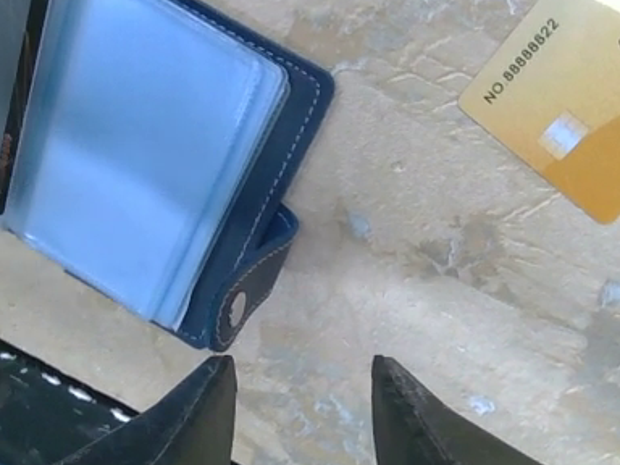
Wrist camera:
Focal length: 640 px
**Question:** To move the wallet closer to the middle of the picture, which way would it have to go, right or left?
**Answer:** right

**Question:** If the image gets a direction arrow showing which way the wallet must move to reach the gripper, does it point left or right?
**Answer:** right

